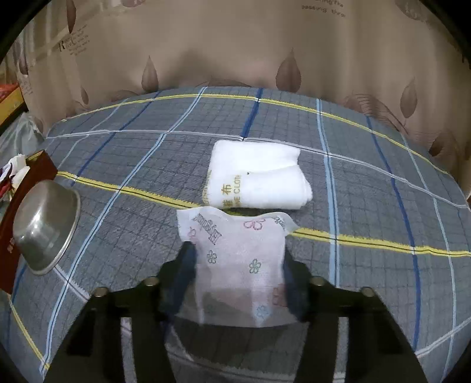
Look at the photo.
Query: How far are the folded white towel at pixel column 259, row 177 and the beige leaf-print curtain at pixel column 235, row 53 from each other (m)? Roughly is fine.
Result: About 0.27 m
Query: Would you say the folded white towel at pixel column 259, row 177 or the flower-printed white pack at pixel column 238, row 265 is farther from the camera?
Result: The folded white towel
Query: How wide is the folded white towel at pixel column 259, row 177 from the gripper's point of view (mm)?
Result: About 76 mm
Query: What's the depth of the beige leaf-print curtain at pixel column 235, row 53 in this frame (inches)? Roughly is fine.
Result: About 10 in
